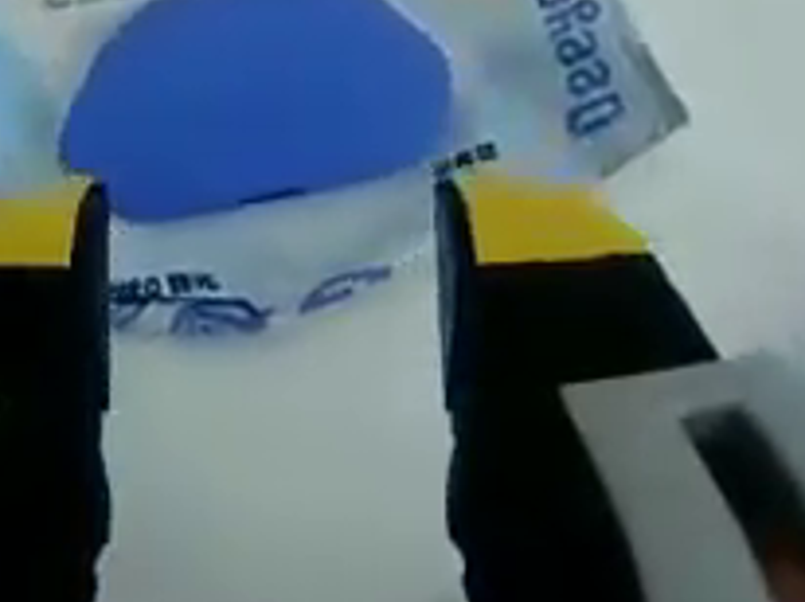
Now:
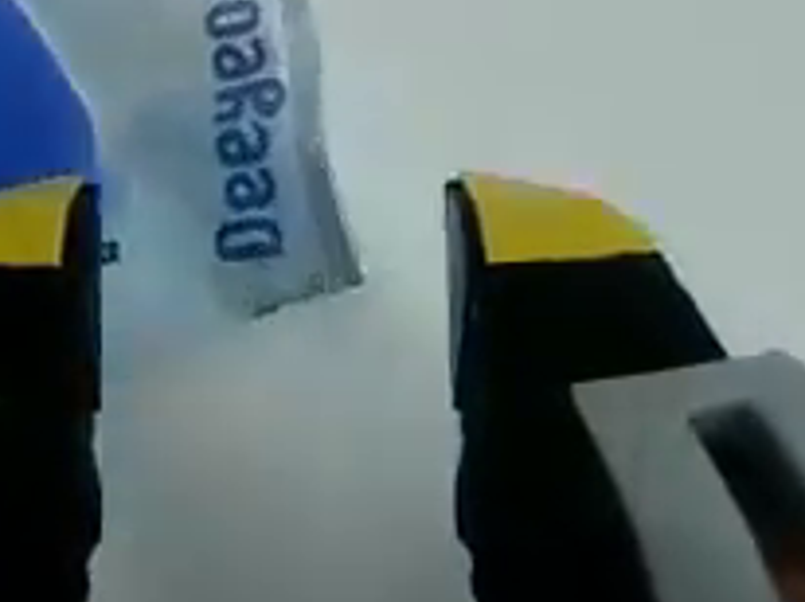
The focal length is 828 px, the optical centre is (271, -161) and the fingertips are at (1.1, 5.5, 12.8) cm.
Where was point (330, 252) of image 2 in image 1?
[663, 104]
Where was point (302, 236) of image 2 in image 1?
[639, 99]
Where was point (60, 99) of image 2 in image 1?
[422, 49]
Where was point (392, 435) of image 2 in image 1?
[725, 249]
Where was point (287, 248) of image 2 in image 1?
[628, 112]
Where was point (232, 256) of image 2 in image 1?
[583, 131]
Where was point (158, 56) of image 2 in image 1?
[492, 2]
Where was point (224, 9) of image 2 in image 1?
out of view
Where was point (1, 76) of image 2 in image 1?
[371, 42]
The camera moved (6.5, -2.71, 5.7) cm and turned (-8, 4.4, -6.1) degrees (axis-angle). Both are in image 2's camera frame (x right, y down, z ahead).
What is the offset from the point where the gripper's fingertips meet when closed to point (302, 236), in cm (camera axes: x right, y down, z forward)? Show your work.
Same point in image 1: (639, 99)
Lens distortion: noticeable, but triangulation still works here
Without the rotation = (639, 99) rotated by (8, -4.4, 6.1) degrees = (532, 3)
Parallax in y = 3 − 236 = -233 px
Pixels from centre = 3 − (-161) = 164 px
Depth = (focal length × move down − pixels from centre × move ahead) / parallax = (828 × (-2.71) − 164 × 5.7) / (-233) = (-2243.88 − 934.8) / (-233) = -3178.68 / (-233) = 13.6 cm
Right of the camera ≈ 0.6 cm
Down from the camera ≈ 7.1 cm
Offset = (right, down, depth) − fingertips = (0.6, 7.1, 13.6) − (1.1, 5.5, 12.8) = (-0.5, 1.6, 0.8) cm
If I closed now, would that point be between the fingertips? maybe
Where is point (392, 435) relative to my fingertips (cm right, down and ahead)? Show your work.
Same point in image 1: (725, 249)
Lens distortion: noticeable, but triangulation still works here
Without the rotation = (725, 249) rotated by (8, -4.4, 6.1) degrees = (587, 140)
Parallax in y = 140 − 435 = -295 px
Pixels from centre = 140 − (-161) = 301 px
Depth = (focal length × move down − pixels from centre × move ahead) / parallax = (828 × (-2.71) − 301 × 5.7) / (-295) = (-2243.88 − 1715.7) / (-295) = -3959.58 / (-295) = 13.4 cm
Right of the camera ≈ 2.4 cm
Down from the camera ≈ 12.1 cm
Offset = (right, down, depth) − fingertips = (2.4, 12.1, 13.4) − (1.1, 5.5, 12.8) = (1.3, 6.6, 0.6) cm
If I closed now, would that point be between the fingertips? no
